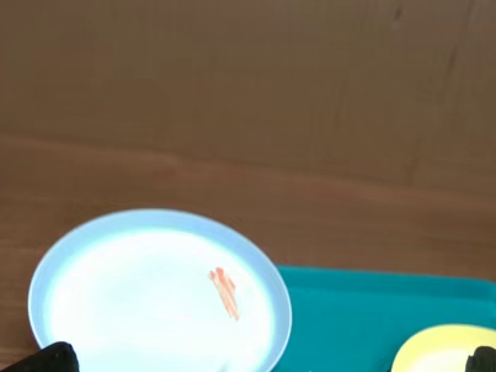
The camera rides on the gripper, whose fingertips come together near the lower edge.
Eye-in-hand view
How far ahead of the fingertips is the tray near (360, 309), measured along the gripper's pointing direction?
A. 12.7 centimetres B. 22.3 centimetres
B.
Tell me whether the tray near (360, 309) is left or right of the end effector.
A. left B. right
B.
